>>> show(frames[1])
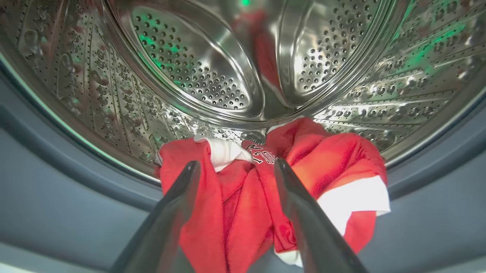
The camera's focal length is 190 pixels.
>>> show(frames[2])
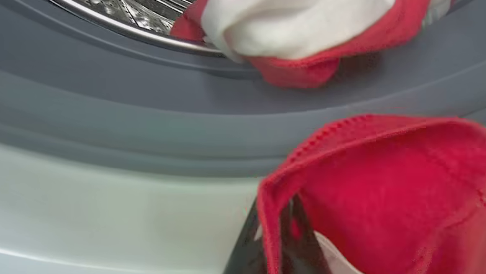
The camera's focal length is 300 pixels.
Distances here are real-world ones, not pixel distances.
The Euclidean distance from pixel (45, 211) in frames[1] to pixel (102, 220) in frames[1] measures 0.032 meters.
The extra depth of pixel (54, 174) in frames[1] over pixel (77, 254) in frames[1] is 0.020 meters.
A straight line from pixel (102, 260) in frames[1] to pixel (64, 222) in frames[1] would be 0.034 meters long.
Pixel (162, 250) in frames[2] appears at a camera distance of 0.152 meters.
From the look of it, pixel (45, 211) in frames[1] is 0.108 meters from the camera.
